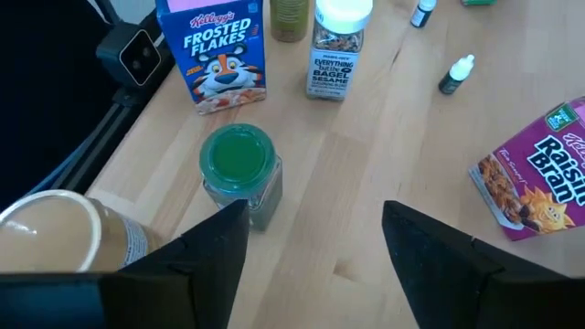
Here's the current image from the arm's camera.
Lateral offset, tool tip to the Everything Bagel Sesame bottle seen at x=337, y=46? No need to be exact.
3 centimetres right.
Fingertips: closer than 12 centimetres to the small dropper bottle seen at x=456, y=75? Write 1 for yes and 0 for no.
0
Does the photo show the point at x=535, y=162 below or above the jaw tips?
Above.
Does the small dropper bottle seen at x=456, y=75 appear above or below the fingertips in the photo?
Above.
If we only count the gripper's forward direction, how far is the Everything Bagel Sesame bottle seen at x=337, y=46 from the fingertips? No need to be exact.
About 17 centimetres.
